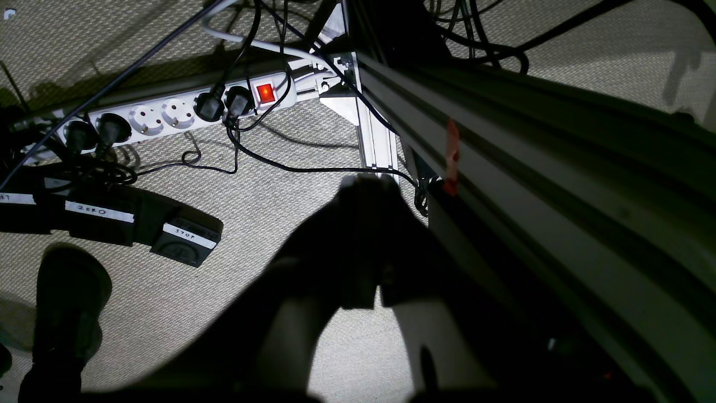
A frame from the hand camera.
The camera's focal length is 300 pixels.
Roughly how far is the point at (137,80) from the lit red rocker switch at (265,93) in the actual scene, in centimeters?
Approximately 21.6 centimeters.

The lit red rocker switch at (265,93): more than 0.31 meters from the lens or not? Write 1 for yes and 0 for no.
1

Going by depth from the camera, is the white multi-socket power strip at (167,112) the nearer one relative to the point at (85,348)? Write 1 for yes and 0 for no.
1

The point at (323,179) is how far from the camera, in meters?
Approximately 0.673 meters.

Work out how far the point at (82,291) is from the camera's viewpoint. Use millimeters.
Approximately 613 millimeters.

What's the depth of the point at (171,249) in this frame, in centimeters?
Approximately 62.9 centimeters.

